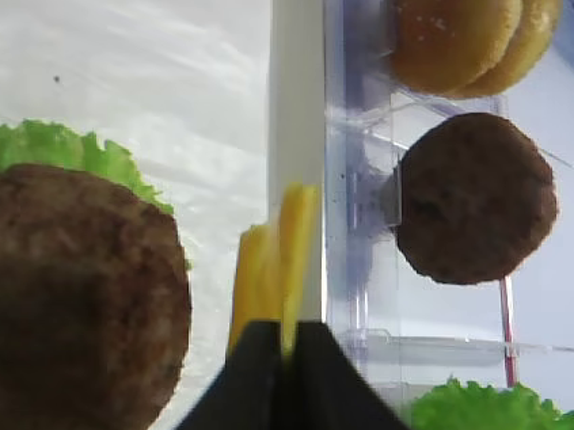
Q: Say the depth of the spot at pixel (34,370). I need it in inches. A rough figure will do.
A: 7 in from the camera.
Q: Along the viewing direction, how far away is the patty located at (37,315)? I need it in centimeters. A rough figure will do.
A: The camera is 18 cm from the patty located at (37,315).
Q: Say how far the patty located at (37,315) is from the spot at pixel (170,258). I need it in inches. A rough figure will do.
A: I get 2 in.
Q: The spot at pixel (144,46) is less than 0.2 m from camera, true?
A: no
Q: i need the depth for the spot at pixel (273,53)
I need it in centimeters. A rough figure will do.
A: That's 33 cm.
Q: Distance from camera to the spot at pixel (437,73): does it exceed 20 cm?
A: yes
